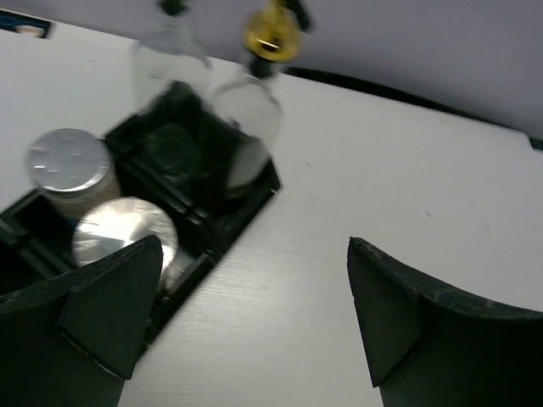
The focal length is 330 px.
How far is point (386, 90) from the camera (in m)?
0.626
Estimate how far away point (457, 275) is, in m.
0.491
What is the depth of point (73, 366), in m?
0.083
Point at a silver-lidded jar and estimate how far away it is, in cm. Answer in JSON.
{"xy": [69, 161], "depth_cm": 25.4}
